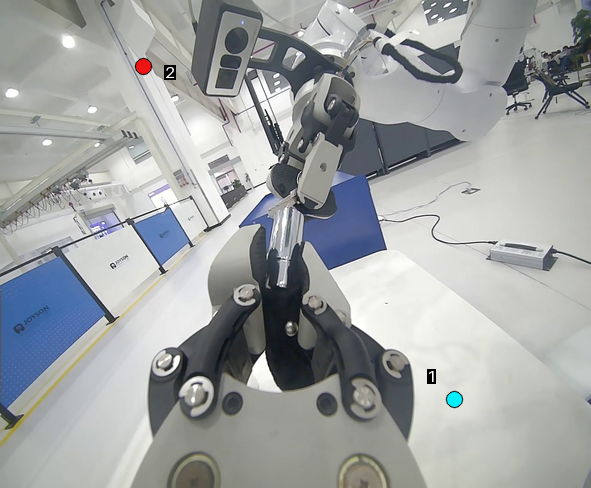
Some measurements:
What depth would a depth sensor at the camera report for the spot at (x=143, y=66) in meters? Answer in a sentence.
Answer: It's roughly 4.59 m from the lens.
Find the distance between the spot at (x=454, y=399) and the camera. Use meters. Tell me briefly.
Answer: Estimated at 0.25 m.
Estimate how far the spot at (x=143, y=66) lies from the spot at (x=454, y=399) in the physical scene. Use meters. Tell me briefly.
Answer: Best guess: 6.89 m.
